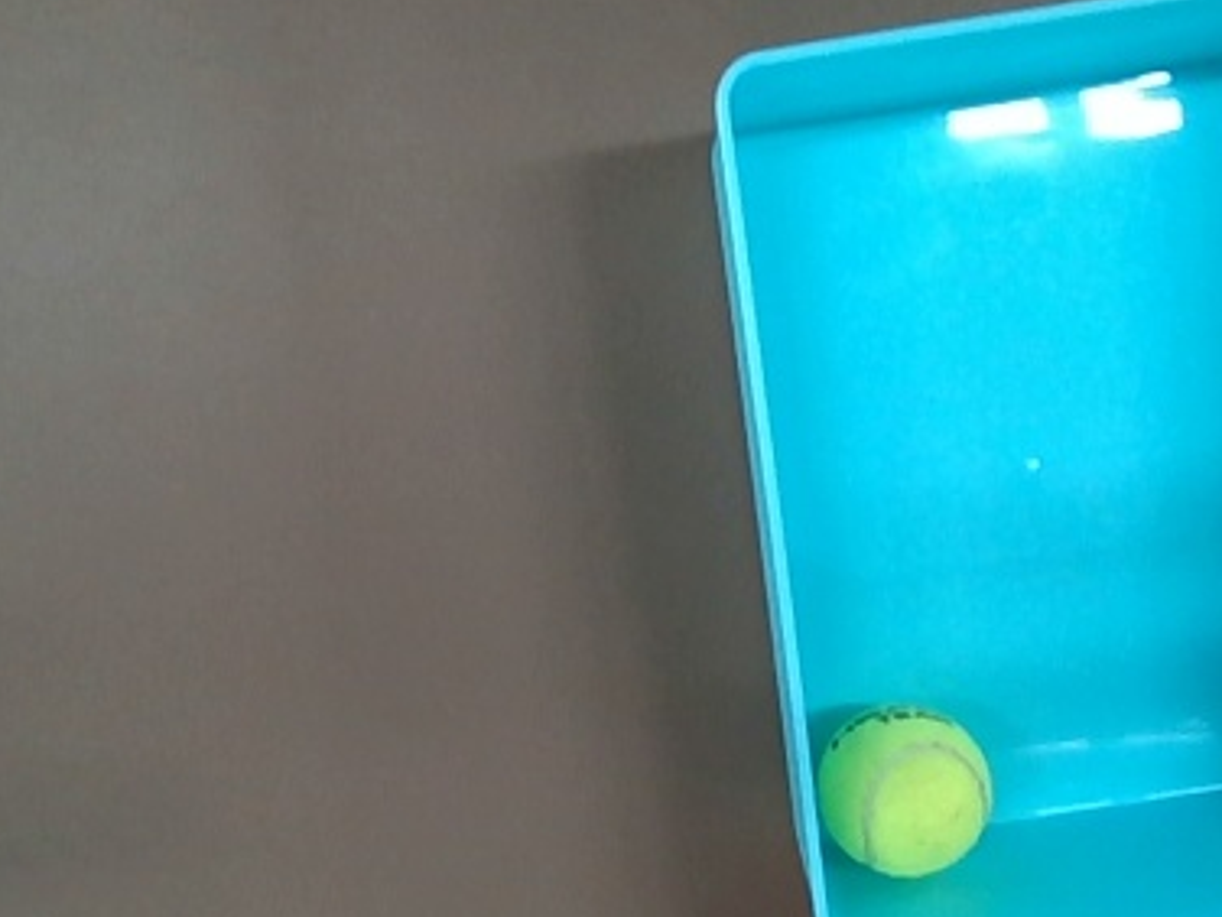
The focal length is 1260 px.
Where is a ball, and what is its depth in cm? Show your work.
Position in the image: (908, 788)
Edges: (817, 795), (992, 795)
Span in the image = 992 - 817 = 175 px
True span ≈ 6.6 cm
Distance from the camera = focal length · true span / span in the image = 1260 · 6.6 / 175 = 47.5 cm
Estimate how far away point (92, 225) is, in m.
0.488
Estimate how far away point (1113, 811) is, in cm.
52.8
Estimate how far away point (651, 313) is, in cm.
49.5
